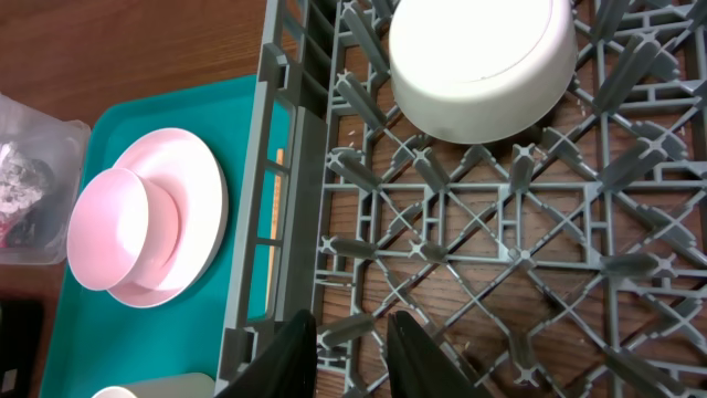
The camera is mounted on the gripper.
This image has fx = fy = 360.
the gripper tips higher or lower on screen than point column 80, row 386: higher
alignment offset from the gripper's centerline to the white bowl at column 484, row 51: right: 7.1 cm / up: 6.3 cm
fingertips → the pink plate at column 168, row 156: 36.9 cm
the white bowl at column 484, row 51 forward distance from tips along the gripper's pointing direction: 13.5 cm
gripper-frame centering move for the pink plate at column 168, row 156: left: 20.3 cm / down: 5.1 cm
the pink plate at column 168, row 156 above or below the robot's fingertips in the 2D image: above
